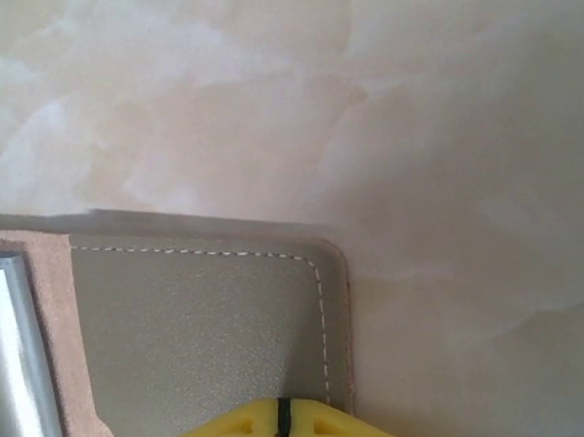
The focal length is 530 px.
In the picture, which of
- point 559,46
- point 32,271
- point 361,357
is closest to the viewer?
point 559,46

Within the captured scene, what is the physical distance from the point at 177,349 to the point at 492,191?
0.067 meters

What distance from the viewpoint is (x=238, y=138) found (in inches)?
3.60

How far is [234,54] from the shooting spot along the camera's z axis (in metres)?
0.089

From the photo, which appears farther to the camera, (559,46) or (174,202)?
(174,202)

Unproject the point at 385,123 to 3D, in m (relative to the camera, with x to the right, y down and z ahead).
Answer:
(0.014, -0.014, 0.080)

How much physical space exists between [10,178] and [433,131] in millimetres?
97

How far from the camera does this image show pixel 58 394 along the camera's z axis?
4.98 inches

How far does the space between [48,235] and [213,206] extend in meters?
0.045

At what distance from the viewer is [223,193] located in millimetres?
95

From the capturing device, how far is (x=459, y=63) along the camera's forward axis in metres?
0.073

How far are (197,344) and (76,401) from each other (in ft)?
0.143

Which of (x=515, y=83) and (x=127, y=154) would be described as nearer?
(x=515, y=83)

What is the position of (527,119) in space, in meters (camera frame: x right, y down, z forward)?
(0.032, -0.013, 0.071)

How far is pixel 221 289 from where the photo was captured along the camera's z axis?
98 mm

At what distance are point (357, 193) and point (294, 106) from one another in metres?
0.017

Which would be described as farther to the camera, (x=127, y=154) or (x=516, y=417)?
(x=127, y=154)

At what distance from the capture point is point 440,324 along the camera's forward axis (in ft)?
0.269

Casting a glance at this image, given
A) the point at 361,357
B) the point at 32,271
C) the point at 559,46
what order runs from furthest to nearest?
1. the point at 32,271
2. the point at 361,357
3. the point at 559,46

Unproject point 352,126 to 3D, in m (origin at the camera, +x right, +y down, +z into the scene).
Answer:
(0.009, -0.014, 0.082)

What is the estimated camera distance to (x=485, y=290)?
3.07 inches

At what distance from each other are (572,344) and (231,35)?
0.232 ft

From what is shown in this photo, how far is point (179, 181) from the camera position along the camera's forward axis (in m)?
0.099
